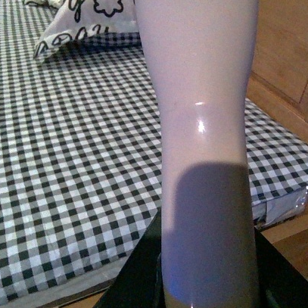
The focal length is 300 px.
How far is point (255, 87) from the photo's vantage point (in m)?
0.615

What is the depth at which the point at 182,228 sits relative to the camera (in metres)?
0.069

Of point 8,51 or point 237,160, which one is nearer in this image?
point 237,160

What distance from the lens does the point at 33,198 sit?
410 mm

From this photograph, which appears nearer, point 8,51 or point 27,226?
point 27,226

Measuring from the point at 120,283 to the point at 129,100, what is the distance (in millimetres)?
551

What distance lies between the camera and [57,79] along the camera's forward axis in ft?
2.198

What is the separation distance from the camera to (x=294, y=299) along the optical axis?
6.1 cm

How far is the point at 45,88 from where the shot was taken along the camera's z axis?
24.92 inches

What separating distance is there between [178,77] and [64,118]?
1.645 feet

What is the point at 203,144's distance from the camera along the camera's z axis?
73 millimetres

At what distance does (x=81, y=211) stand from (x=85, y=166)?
0.083 m

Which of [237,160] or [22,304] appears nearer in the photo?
[237,160]

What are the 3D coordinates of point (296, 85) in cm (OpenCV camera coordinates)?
(25.1, -12.1, 51.1)

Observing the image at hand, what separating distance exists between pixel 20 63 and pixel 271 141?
594 millimetres

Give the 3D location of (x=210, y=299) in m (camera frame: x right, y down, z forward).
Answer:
(0.012, 0.031, 0.064)

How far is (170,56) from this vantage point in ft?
0.268
